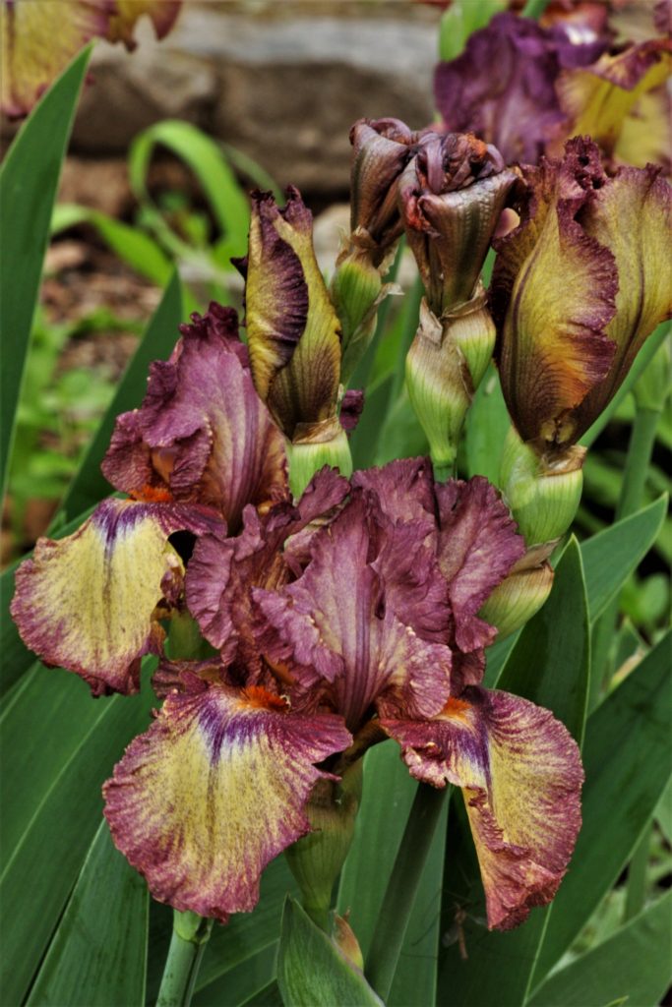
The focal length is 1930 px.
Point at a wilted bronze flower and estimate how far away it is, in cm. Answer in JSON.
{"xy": [451, 277], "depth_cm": 39.2}
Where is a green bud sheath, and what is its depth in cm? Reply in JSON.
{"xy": [449, 371], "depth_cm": 39.8}
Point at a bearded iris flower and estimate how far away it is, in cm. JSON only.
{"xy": [295, 642], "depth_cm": 37.8}
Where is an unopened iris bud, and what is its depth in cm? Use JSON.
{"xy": [293, 335], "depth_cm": 39.4}
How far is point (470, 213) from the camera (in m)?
0.384
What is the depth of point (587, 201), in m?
0.386
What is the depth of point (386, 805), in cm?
49.3
